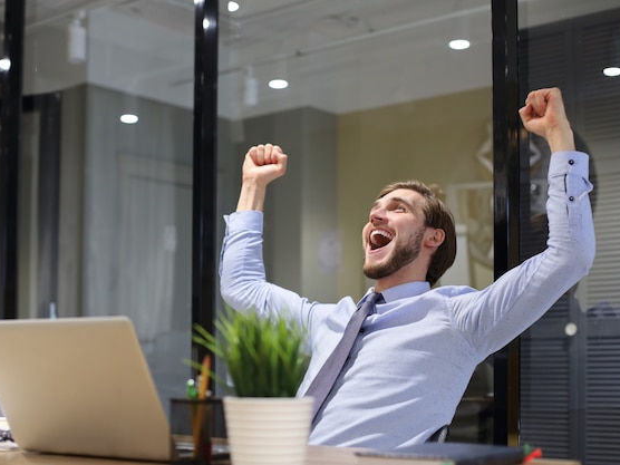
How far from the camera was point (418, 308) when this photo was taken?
8.96 feet

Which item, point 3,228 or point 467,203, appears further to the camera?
point 3,228

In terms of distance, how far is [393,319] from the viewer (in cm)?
275

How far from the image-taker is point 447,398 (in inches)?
105

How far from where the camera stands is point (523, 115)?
266cm

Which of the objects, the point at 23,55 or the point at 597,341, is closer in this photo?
the point at 597,341

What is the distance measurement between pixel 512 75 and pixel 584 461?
115 cm

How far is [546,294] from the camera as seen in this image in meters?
2.46

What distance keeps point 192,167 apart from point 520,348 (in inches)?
63.8

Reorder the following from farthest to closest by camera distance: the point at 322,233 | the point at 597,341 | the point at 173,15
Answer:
the point at 173,15, the point at 322,233, the point at 597,341

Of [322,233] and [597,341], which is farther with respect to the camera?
[322,233]

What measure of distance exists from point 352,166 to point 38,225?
189 cm

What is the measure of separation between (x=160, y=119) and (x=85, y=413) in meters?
2.66

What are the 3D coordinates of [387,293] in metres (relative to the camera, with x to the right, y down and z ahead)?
(0.21, 0.17, 2.87)

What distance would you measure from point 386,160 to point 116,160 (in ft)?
4.84

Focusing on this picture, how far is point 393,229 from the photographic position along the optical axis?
295 centimetres

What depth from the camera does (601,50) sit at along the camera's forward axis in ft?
9.96

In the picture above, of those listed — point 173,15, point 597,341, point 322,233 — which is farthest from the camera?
point 173,15

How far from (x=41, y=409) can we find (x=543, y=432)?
1.68 metres

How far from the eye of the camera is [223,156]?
395 centimetres

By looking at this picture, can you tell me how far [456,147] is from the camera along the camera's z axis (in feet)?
10.7

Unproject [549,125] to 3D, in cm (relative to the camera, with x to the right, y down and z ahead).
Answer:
(59, -26, 256)

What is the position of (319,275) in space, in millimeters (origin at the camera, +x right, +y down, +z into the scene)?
(32, 149, 3577)
